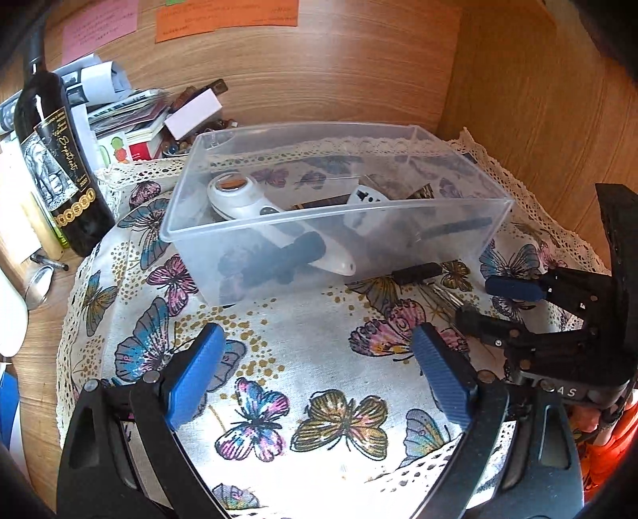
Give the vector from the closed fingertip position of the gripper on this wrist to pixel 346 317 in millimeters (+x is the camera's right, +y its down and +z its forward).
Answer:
(19, 6, 31)

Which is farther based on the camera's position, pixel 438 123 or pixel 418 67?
pixel 438 123

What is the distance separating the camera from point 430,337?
9.5 cm

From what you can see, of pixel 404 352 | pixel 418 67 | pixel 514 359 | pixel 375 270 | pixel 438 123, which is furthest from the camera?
pixel 438 123

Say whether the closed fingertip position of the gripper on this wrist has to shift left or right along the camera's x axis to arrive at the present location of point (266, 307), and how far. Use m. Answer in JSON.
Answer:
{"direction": "left", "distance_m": 0.035}

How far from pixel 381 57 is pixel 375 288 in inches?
15.13

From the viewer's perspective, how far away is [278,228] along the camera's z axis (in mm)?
120

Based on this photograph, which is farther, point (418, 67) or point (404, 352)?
point (418, 67)

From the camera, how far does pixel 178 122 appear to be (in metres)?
0.230

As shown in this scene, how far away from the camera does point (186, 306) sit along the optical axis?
0.155m

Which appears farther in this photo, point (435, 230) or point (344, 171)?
point (344, 171)

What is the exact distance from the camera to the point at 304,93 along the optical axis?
1.061 ft

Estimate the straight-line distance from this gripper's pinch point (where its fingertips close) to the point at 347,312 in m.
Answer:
0.038

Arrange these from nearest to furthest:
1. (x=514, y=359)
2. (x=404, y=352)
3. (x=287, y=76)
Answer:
1. (x=514, y=359)
2. (x=404, y=352)
3. (x=287, y=76)

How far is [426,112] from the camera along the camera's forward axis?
1.308 feet

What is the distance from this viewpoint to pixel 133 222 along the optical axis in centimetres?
19.6

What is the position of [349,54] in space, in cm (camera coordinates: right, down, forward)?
(4.8, -32.2, 28.8)

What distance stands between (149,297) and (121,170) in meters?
0.167

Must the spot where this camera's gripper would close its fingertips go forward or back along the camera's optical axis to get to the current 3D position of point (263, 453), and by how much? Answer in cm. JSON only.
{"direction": "back", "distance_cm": 3.3}

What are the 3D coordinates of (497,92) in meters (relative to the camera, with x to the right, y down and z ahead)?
(0.303, -0.280, 0.259)

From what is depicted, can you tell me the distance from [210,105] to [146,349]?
10.68 inches

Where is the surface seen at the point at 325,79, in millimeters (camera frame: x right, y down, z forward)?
(10, -281, 314)

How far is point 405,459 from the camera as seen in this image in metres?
0.096

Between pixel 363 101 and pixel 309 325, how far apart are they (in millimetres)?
384

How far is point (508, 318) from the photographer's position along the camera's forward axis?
6.39 inches

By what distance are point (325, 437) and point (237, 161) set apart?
295 mm

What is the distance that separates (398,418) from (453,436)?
0.041 metres
